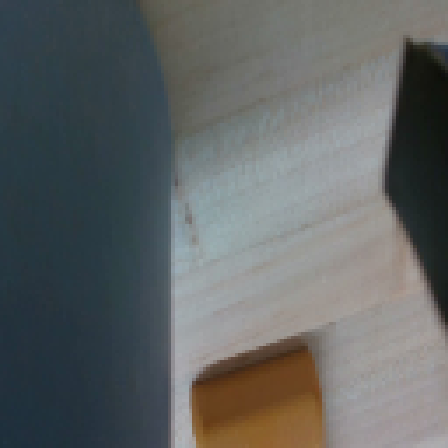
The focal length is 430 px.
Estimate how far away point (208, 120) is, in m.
0.114
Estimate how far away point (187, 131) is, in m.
0.114
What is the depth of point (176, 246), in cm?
13.0
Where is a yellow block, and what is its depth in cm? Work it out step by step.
Position in the image: (260, 400)
Edge pixels: (194, 397), (320, 397)
Span in the image = 320 - 194 = 126 px
Actual span ≈ 4.4 cm
Depth = focal length * actual span / span in the image = 430 * 4.4 / 126 = 15.0 cm
